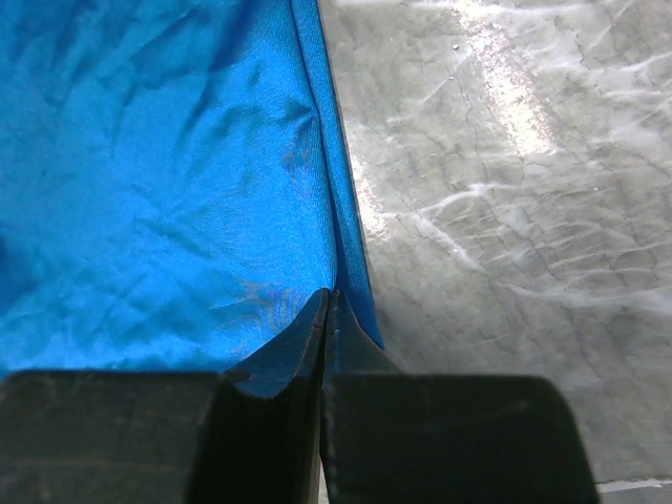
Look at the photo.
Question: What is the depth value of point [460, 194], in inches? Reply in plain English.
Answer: In camera coordinates, point [460, 194] has a depth of 5.6 inches.

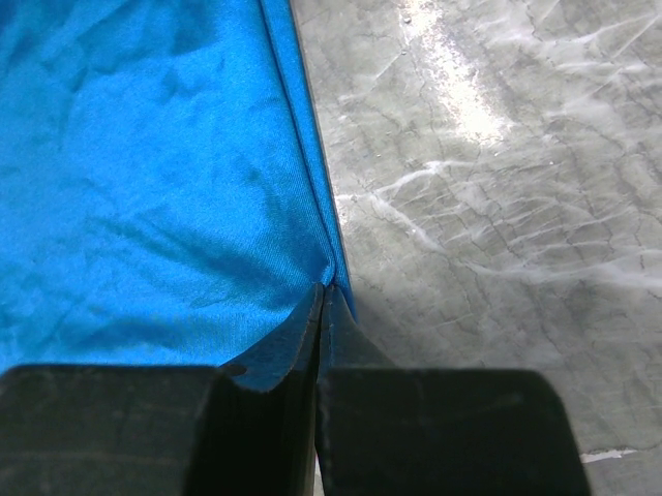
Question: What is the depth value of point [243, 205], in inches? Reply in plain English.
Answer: In camera coordinates, point [243, 205] has a depth of 6.1 inches.

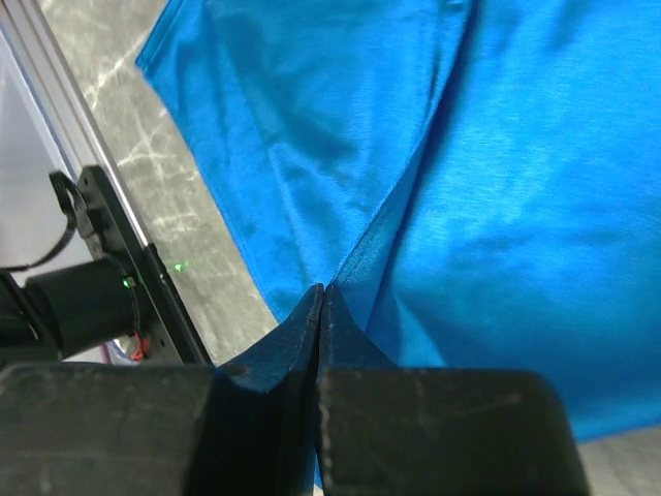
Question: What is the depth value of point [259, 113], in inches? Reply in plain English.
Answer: In camera coordinates, point [259, 113] has a depth of 7.2 inches.

